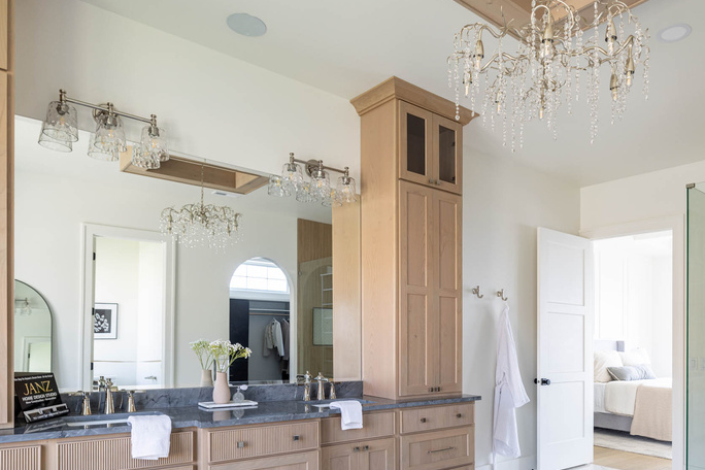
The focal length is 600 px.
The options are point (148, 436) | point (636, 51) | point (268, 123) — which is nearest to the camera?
point (636, 51)

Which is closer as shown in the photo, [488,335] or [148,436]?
[148,436]

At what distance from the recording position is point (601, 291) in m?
8.41

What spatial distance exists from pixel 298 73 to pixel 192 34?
0.66 metres

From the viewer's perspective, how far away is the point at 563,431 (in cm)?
506

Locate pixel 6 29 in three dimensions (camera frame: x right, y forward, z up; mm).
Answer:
(-1385, 2596, 832)

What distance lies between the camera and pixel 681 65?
10.6 ft

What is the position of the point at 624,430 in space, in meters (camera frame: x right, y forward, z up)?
(3.12, 6.53, -2.25)

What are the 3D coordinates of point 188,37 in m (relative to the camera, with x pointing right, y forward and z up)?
(-0.88, 3.39, 1.08)

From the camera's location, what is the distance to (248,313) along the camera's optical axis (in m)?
3.55

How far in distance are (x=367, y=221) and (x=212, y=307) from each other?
115 centimetres

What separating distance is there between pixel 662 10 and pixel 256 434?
2.81 meters

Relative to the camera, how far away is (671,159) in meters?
4.83

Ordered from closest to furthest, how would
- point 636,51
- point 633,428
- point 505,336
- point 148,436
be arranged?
point 636,51 < point 148,436 < point 505,336 < point 633,428

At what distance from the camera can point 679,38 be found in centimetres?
294

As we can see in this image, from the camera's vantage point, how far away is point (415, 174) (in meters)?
3.87

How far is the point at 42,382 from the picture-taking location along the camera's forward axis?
2.87 meters

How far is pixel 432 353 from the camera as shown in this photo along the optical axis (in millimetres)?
3855

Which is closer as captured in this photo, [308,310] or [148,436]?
[148,436]

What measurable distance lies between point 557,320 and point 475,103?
7.35 feet

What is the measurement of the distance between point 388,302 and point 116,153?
5.67 feet

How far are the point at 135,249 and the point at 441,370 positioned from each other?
200cm

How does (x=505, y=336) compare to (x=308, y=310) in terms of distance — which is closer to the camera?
(x=308, y=310)
